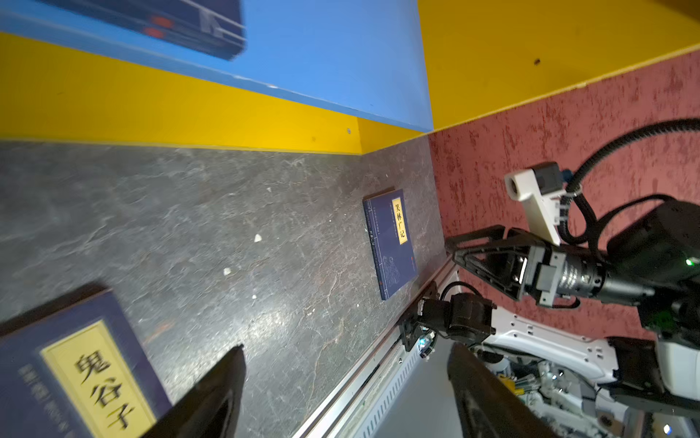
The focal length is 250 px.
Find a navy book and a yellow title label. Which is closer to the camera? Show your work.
Navy book: pixel (385, 207), depth ≈ 50.0 cm
Yellow title label: pixel (84, 359), depth ≈ 17.3 cm
Depths: 17.3 < 50.0
Answer: yellow title label
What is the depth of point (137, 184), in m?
0.21
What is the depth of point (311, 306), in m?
0.35
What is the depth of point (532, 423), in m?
0.06
